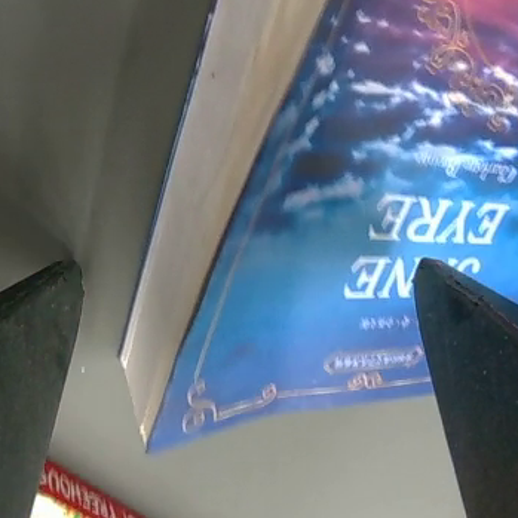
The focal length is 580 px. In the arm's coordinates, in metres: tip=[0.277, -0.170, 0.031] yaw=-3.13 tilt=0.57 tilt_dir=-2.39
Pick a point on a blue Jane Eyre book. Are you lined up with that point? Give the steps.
Blue Jane Eyre book: pixel (512, 23)
Spot straight below the gripper: (245, 276)
Error right in the picture: about 0.065 m
Error up in the picture: about 0.059 m
Picture right, in the arm's axes = (cos(yaw), sin(yaw)) = (cos(-3.13), sin(-3.13)) = (-1.000, -0.012)
Picture up, in the arm's axes = (-sin(yaw), cos(yaw)) = (0.012, -1.000)
Move = error right * picture right + error up * picture up = 0.065 * (-1.000, -0.012) + 0.059 * (0.012, -1.000) = (-0.064, -0.060) m
Target = tip + move = (0.277, -0.170) + (-0.064, -0.060) = (0.213, -0.230) m
Length of the move = sqrt((-0.064)^2 + (-0.060)^2) = 0.088 m
Lined up (within 0.02 m)? 0.088 >= 0.02, so no
